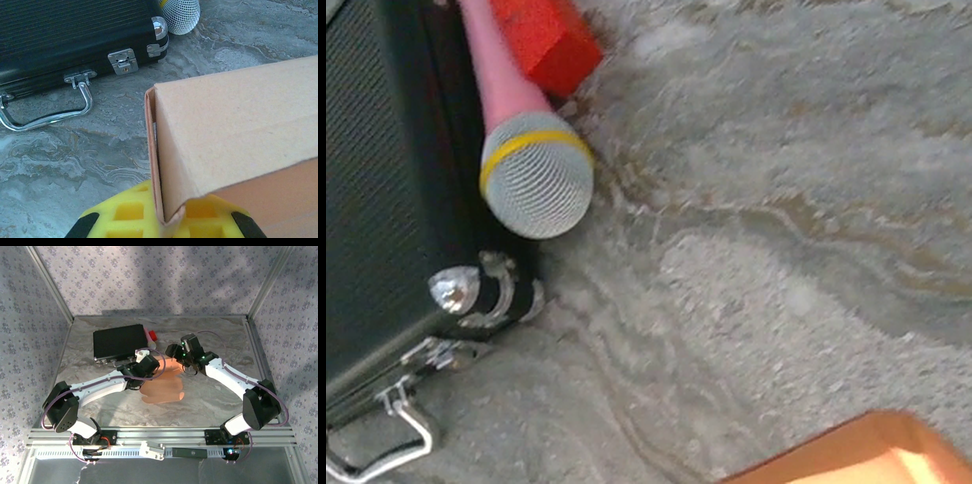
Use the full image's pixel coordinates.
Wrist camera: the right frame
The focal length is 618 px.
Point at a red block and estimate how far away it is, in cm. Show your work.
Location: (543, 20)
Edge pixels: (509, 47), (576, 6)
Span in pixels = sqrt((576 - 509)**2 + (47 - 6)**2) = 79 px
Physical span ~ 3.9 cm
Distance = focal length * physical span / span in pixels = 618 * 3.9 / 79 = 30.5 cm
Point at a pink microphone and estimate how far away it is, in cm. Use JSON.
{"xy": [525, 159], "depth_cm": 26.1}
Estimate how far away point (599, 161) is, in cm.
29.7
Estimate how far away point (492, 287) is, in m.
0.27
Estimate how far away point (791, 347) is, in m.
0.23
